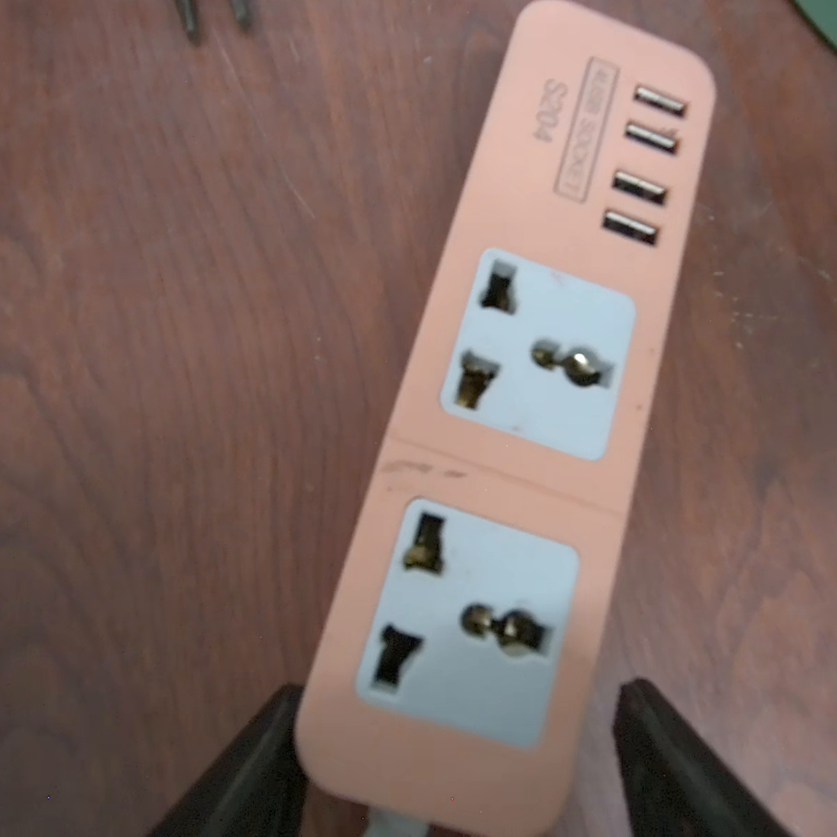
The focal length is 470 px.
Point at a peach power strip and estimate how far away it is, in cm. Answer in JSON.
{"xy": [448, 684], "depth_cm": 7.4}
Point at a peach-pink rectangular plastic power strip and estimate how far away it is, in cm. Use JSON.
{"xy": [593, 137], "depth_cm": 9.8}
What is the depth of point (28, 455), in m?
0.103
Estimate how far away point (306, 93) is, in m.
0.124
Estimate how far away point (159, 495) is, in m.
0.105
